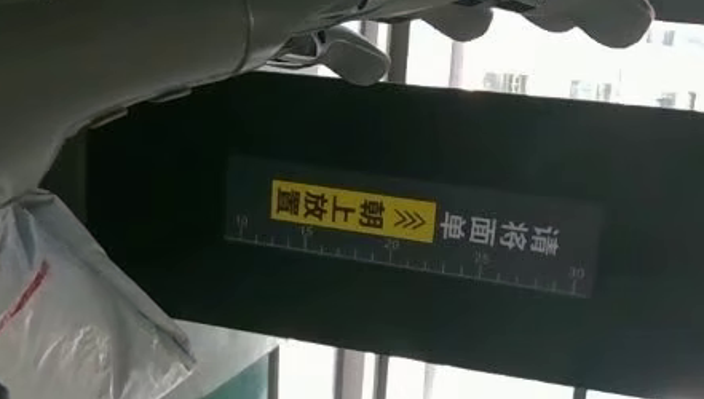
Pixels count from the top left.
The depth of pixel [482, 128] is 0.336 meters.
Pixel [435, 131] appears at a camera distance of 0.346 meters.
The picture puts pixel [147, 208] at a depth of 0.413 meters.
